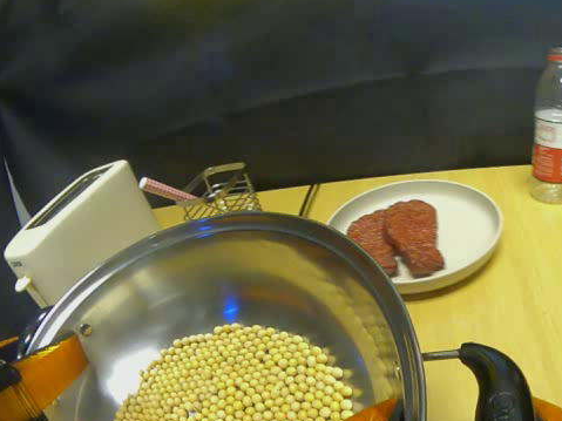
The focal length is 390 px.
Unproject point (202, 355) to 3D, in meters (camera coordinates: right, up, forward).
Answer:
(-0.066, -0.112, 0.253)

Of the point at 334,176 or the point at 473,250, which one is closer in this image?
the point at 473,250

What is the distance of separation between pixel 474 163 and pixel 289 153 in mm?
303

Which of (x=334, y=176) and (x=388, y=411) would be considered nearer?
(x=388, y=411)

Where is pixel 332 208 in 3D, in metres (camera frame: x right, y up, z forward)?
(0.074, 0.003, 0.537)

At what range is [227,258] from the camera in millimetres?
276

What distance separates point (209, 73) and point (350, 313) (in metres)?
0.541

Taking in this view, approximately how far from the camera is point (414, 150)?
554 mm

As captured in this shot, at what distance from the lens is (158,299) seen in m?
0.282

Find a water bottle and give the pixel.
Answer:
(555,123)

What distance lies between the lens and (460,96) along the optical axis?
1.591ft

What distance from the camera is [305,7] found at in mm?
491

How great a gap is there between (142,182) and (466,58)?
0.462m

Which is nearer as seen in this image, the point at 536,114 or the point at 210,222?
the point at 210,222

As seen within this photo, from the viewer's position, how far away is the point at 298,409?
0.189 m

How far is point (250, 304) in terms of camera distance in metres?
0.268

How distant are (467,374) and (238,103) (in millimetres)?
555

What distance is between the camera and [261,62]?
56.3 centimetres
